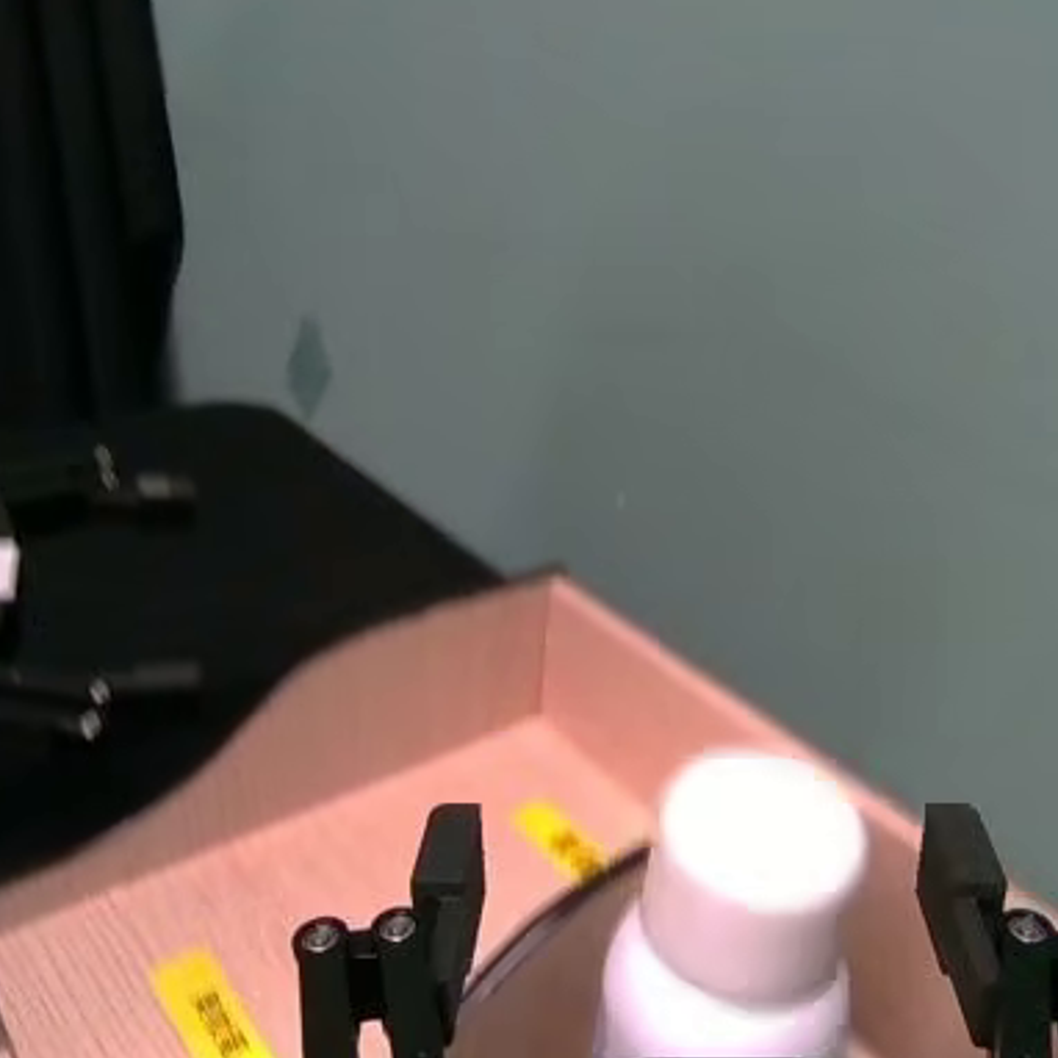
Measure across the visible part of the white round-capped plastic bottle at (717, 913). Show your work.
Real size ≈ 3.5 cm
Edge pixels: (634, 905), (838, 927)
Size in pixels = √((838 − 634)² + (927 − 905)²) = 205 px
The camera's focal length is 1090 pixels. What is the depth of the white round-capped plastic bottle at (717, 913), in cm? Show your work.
Depth = focal length × real size ÷ size in pixels = 1090 × 3.5 ÷ 205 = 18.6 cm
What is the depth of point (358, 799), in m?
0.33
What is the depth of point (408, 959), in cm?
13.3
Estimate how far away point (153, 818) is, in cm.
28.6
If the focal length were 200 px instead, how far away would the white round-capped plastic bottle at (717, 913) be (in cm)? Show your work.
Depth = focal length × real size ÷ size in pixels = 200 × 3.5 ÷ 205 = 3.4 cm
